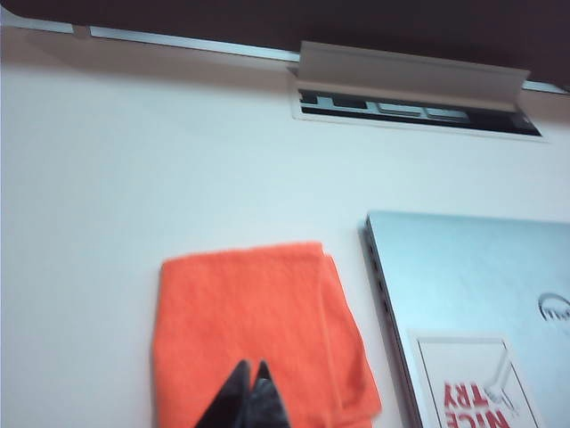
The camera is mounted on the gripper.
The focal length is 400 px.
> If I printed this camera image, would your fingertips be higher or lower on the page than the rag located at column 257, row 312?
lower
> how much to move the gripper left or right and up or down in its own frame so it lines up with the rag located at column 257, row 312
left 0.021 m; down 0.149 m
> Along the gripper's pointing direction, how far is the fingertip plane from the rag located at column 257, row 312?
0.184 m
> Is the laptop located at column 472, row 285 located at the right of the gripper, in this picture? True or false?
true
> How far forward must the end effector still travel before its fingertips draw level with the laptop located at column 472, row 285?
0.233 m
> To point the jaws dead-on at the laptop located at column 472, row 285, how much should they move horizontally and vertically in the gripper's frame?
right 0.172 m; down 0.159 m
